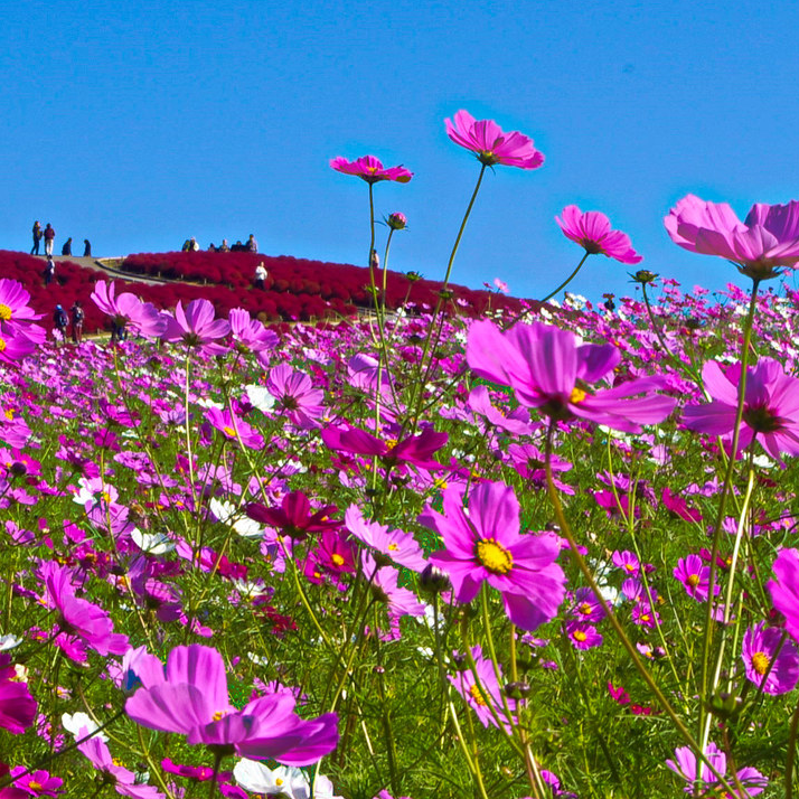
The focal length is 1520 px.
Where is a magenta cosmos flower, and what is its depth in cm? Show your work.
Pixel: (222, 721)
Edges: (132, 674), (334, 746)
Apparent span = √((334 - 132)² + (746 - 674)²) = 214 px
Real span ≈ 7.2 cm
Distance = focal length · real span / apparent span = 1520 · 7.2 / 214 = 51.1 cm
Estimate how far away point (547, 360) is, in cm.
53.4
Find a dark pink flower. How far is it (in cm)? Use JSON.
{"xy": [759, 236], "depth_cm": 57.7}
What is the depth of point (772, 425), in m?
0.582
